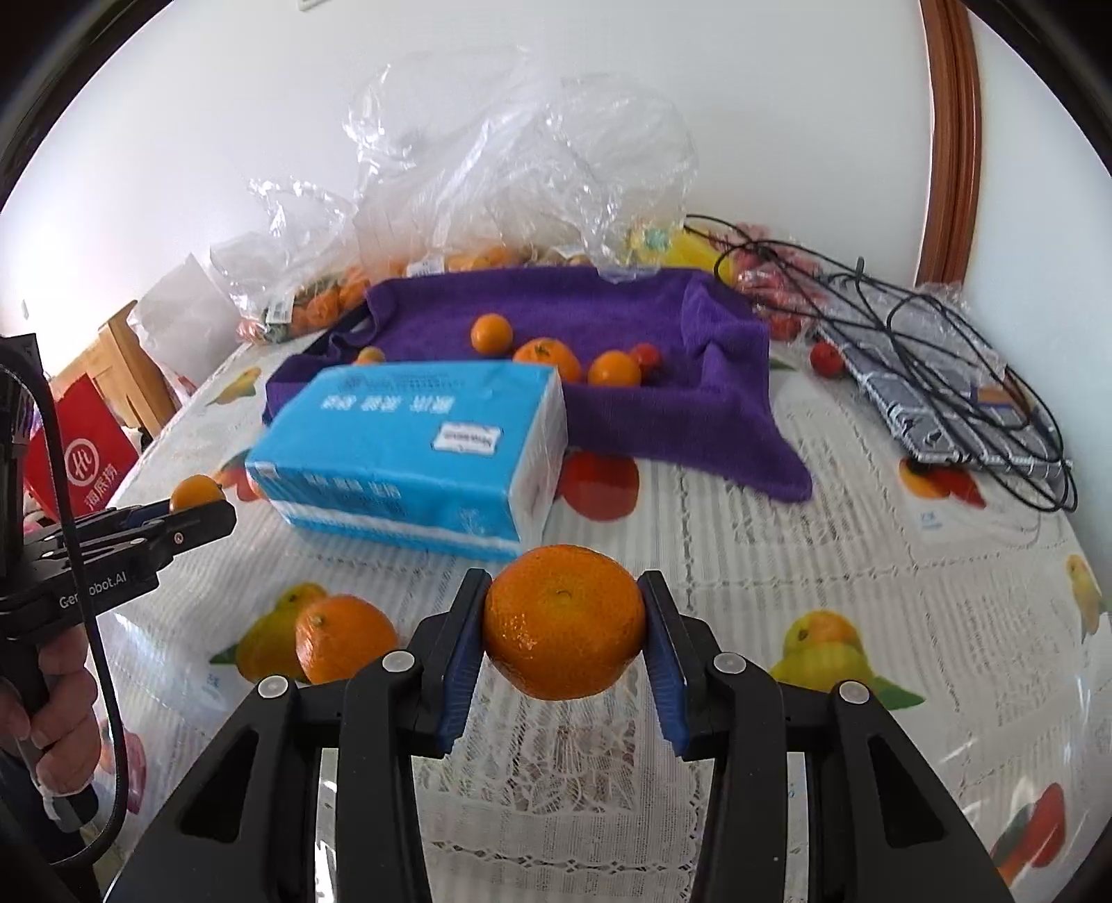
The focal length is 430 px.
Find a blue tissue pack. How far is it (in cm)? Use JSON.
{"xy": [434, 456], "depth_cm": 16.2}
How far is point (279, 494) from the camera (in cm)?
19.2
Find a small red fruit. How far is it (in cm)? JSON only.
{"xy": [828, 362], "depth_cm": 27.1}
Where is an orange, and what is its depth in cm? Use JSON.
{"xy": [565, 609], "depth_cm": 9.0}
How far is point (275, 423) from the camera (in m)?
0.192
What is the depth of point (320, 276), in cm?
37.7
